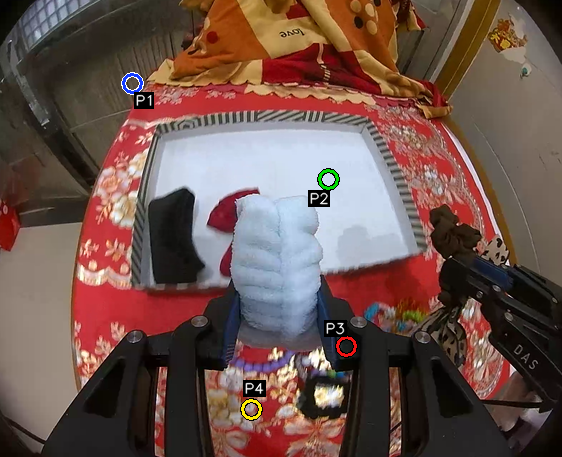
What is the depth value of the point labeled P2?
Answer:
about 0.285 m
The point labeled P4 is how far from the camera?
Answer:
about 0.169 m
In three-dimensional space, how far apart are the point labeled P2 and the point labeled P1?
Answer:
about 0.783 m
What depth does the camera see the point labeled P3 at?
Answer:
about 0.068 m
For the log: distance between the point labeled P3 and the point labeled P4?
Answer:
about 0.182 m
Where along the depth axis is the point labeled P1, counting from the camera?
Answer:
about 0.525 m
